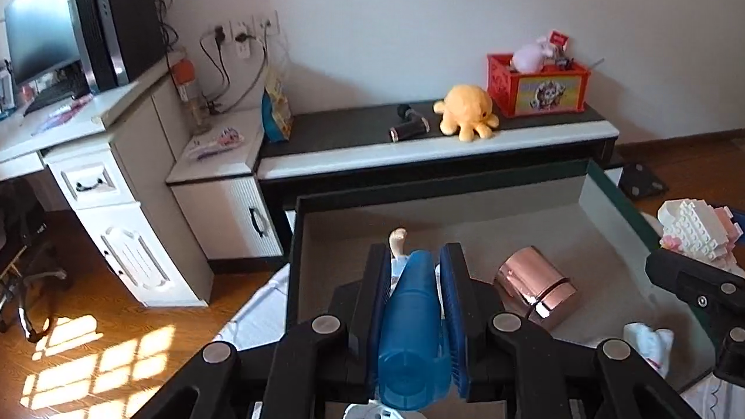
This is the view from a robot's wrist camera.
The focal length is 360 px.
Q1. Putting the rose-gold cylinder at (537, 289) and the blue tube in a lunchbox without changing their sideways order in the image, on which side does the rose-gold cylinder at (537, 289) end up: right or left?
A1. right

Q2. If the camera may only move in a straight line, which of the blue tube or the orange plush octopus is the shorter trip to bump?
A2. the blue tube

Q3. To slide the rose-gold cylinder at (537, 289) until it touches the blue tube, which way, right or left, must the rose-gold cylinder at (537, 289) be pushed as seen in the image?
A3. left

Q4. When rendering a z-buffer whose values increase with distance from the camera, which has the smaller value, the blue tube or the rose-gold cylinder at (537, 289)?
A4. the blue tube

